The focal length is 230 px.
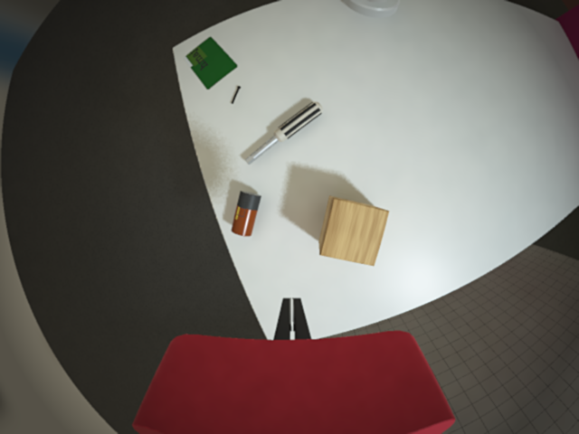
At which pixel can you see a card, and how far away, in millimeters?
(210, 62), 257 millimeters

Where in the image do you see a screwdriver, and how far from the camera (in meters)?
(289,128), 0.245 meters

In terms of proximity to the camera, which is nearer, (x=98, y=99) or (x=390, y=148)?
(x=390, y=148)

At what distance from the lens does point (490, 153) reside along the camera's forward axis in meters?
0.231

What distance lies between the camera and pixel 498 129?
0.732 ft

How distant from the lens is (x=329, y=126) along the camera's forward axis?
0.839 ft

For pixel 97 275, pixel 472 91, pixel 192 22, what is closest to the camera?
pixel 472 91

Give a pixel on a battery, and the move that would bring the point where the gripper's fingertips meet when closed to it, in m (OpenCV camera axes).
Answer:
[245, 213], offset (-0.052, -0.065, 0.098)

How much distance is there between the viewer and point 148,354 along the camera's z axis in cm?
120.7

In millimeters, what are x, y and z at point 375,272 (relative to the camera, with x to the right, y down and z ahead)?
(112, 72, 273)

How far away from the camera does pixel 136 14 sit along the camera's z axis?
884mm

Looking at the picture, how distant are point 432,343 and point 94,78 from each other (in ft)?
7.833

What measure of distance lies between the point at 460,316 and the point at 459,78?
73.4 centimetres

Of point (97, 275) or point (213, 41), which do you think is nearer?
point (213, 41)

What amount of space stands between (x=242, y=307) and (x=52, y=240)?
1.944m

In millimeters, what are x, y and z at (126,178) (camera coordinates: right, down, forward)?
(-923, -217, 1032)

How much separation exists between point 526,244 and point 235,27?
59.7 cm

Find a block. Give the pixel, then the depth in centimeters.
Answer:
(352, 231), 21.2 centimeters

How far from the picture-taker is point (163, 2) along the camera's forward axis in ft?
2.815

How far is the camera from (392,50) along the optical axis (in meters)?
0.229

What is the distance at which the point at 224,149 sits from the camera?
0.273 metres
